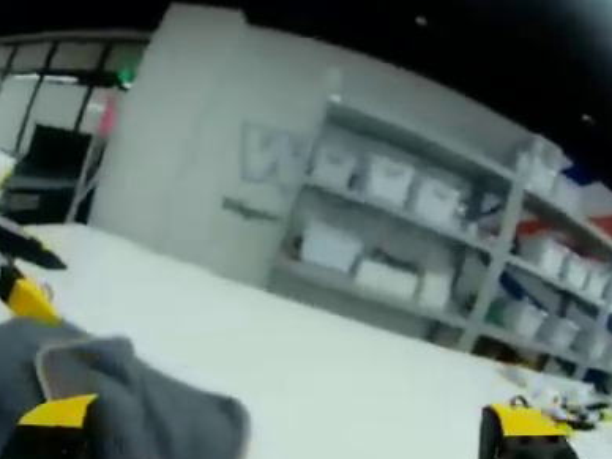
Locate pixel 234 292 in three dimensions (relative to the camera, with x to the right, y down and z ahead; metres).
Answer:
(-0.203, 0.179, 0.925)

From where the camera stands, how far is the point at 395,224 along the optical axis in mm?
2793

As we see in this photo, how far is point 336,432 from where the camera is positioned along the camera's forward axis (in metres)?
0.398

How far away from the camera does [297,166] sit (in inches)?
109.78

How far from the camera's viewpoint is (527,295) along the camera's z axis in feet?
9.052

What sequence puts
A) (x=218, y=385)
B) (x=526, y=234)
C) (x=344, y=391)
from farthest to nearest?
1. (x=526, y=234)
2. (x=344, y=391)
3. (x=218, y=385)

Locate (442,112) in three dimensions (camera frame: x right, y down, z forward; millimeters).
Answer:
(1247, -1077, 2759)

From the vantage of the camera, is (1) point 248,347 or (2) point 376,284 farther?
(2) point 376,284

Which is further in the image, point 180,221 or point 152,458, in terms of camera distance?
point 180,221

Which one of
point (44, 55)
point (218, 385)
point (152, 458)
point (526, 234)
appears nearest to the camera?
point (152, 458)

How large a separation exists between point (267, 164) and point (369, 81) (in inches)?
46.98

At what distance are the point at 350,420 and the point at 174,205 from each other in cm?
262.2

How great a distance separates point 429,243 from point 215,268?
1.870 m

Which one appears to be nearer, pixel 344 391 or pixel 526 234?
pixel 344 391

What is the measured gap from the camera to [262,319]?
2.572ft

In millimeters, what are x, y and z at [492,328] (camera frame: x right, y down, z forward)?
(1421, 715, 2168)

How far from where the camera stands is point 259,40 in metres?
2.686

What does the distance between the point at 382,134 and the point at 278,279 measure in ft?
4.726

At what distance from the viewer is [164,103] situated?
8.596 feet

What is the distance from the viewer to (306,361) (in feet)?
2.022

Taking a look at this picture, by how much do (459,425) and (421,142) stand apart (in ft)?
6.829

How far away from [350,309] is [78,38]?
4628mm

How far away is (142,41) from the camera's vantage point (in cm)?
314.3
